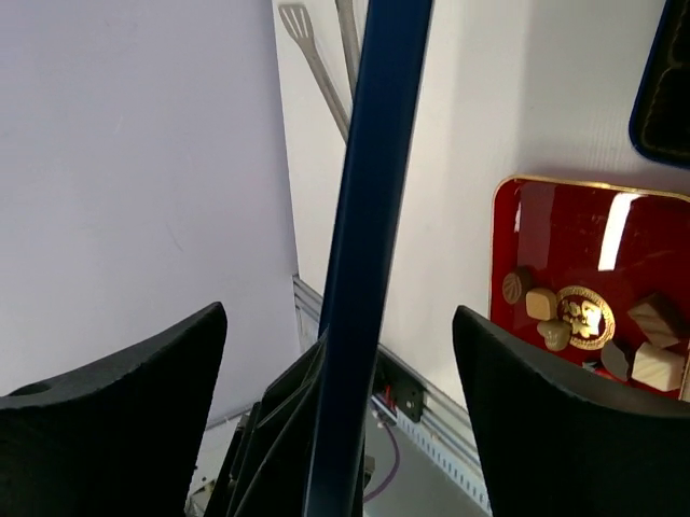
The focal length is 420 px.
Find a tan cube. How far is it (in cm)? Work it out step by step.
Pixel: (540, 301)
Opposite edges: (540, 289), (540, 319)
Apparent span = 319 − 289 = 30 px
Physical span ≈ 2.8 cm
Distance from the camera = focal length × physical span ÷ apparent span = 420 × 2.8 ÷ 30 = 39.2 cm
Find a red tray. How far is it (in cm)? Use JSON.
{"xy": [611, 241], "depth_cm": 31.6}
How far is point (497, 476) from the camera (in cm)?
10.7
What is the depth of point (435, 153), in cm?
45.6
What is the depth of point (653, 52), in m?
0.220
